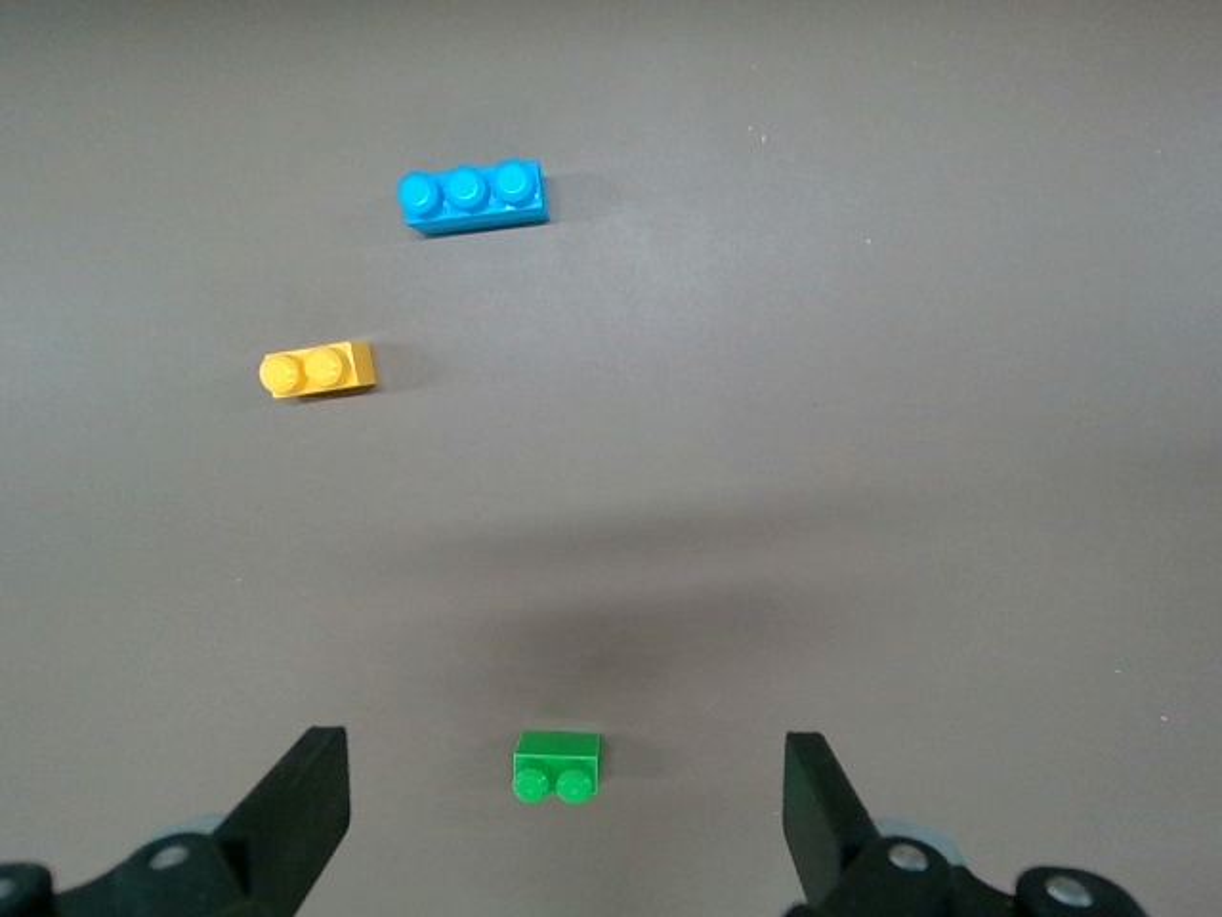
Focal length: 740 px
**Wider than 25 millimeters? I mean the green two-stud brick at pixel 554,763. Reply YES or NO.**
YES

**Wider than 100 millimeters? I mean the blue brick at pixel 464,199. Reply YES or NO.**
NO

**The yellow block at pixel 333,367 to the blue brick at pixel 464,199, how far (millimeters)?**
143 millimeters

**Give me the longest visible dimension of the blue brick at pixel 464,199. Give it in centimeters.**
9.3 centimeters

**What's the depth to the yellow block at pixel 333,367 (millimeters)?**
499 millimeters

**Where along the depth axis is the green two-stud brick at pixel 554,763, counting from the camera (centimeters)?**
54.1 centimeters

